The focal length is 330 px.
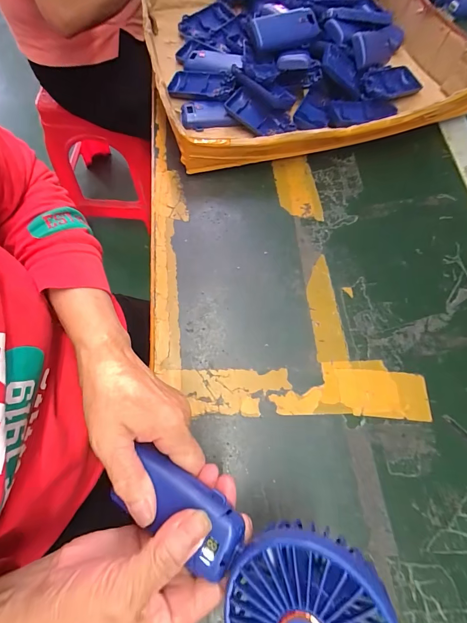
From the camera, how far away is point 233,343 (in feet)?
1.14

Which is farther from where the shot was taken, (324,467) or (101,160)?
(101,160)

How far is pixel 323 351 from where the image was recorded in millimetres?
351

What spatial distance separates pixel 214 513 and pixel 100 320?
161 millimetres

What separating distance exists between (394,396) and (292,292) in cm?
14.2

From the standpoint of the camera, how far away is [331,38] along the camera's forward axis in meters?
0.44

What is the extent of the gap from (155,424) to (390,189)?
1.297ft

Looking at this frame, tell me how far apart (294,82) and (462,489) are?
491 millimetres

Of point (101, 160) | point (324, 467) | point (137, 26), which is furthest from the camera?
point (101, 160)

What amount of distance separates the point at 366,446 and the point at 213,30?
59.4cm

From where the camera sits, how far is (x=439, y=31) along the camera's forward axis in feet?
1.53

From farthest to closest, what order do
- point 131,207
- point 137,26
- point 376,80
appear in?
point 131,207
point 137,26
point 376,80

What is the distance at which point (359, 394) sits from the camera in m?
0.34

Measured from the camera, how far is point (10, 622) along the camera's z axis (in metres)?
0.18

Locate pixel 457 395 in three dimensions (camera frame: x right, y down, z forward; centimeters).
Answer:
(21.6, 8.1, 34.7)

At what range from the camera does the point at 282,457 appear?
31.1cm

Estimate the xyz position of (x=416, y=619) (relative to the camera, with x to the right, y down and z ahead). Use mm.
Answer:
(140, 240, 280)

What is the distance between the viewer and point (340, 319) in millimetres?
365

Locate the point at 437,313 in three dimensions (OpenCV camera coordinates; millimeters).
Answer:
(216, 1, 375)

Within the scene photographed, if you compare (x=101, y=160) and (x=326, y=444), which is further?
(x=101, y=160)

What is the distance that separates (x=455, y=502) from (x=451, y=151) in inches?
16.05

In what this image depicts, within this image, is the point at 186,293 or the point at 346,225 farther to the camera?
the point at 346,225

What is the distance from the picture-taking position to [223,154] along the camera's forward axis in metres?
0.39
